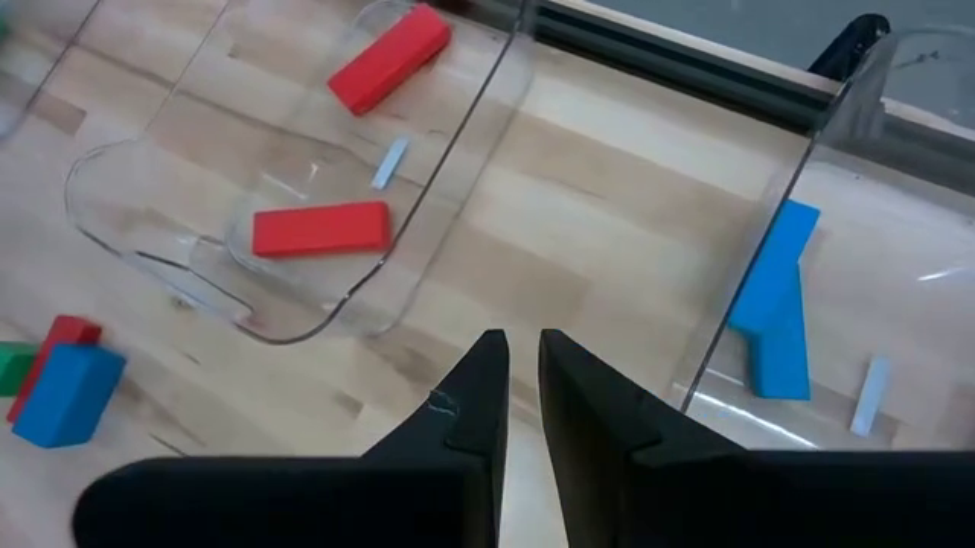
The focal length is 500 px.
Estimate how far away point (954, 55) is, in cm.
28.7
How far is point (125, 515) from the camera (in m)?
0.03
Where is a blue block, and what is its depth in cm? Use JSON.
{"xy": [66, 405], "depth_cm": 30.8}
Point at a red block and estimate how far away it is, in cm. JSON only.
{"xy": [412, 43], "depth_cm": 33.9}
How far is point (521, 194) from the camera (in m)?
0.32
